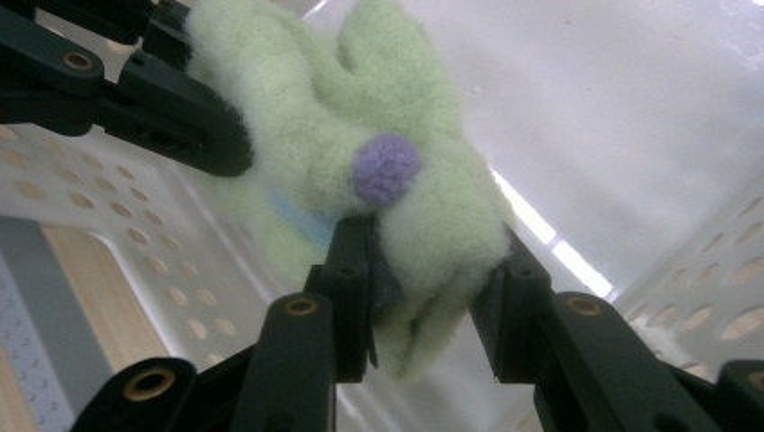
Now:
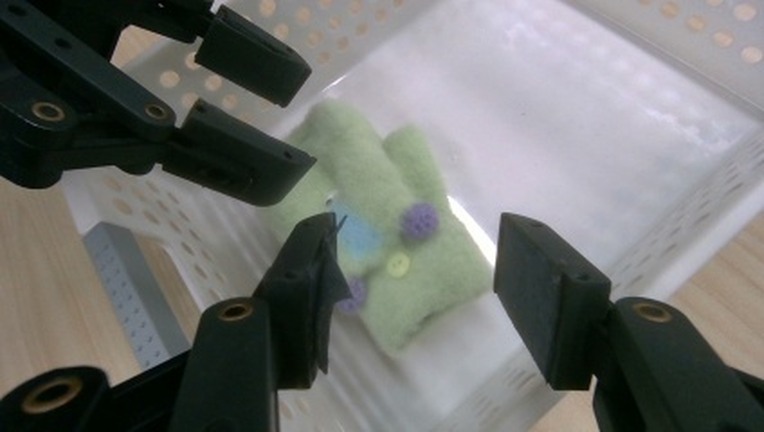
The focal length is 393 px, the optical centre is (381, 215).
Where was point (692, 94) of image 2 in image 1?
out of view
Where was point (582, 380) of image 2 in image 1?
on the gripper
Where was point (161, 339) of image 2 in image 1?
[53, 384]
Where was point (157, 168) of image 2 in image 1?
[97, 131]
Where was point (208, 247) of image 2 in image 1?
[172, 231]
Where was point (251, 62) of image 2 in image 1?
moved
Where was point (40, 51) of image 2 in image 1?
moved
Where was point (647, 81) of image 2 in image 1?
out of view
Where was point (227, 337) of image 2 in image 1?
on the gripper
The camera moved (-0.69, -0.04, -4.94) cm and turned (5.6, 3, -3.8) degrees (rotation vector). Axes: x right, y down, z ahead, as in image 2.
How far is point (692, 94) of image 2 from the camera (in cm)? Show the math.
In image 1: out of view, so can't triangulate
Depth by eye ≈ 20.9 cm
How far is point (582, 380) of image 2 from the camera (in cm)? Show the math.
In image 1: it moves with the camera, so can't triangulate
Depth by eye ≈ 7.4 cm
